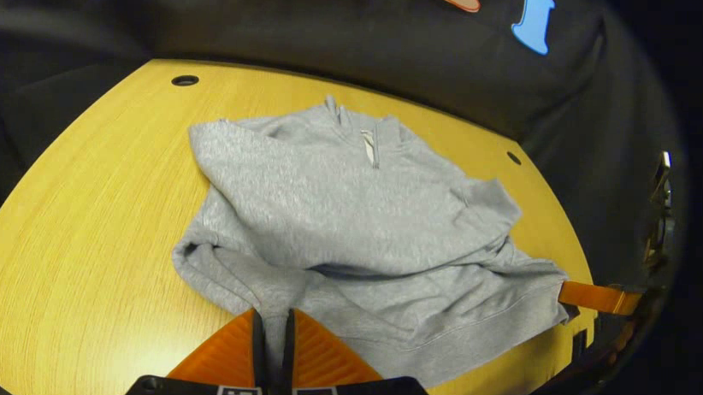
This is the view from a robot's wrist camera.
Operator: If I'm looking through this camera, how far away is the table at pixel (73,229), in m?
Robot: 0.157 m.
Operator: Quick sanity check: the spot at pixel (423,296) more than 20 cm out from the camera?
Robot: Yep.
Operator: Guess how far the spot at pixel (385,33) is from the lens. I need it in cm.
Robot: 42.9 cm.
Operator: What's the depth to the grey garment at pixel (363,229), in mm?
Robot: 269 mm.
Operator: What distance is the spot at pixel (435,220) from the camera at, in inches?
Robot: 13.0 in.
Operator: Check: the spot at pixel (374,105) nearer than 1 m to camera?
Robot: Yep.
